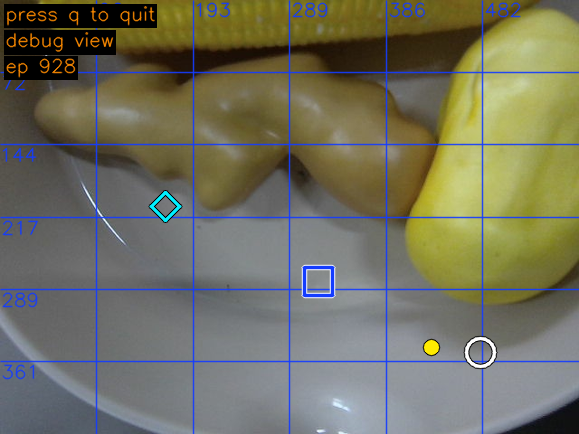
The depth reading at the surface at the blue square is 16.0 cm.
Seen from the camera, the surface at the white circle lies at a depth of 12.7 cm.
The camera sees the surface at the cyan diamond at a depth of 16.5 cm.
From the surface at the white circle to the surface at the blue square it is 5.9 cm.
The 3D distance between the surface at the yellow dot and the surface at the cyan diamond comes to 10.9 cm.
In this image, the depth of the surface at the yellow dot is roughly 13.4 cm.
